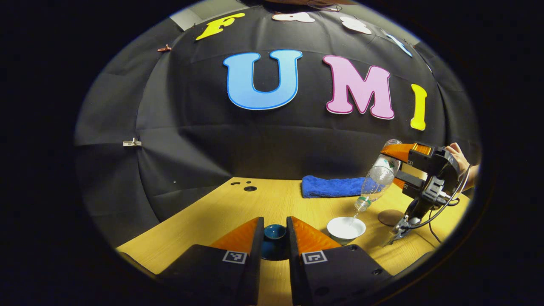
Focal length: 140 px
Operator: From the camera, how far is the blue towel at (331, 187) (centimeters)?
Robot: 50.1
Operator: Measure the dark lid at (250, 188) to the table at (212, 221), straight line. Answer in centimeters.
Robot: 26.7
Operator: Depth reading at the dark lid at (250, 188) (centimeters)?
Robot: 54.7
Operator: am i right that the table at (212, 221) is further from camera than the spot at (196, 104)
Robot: no
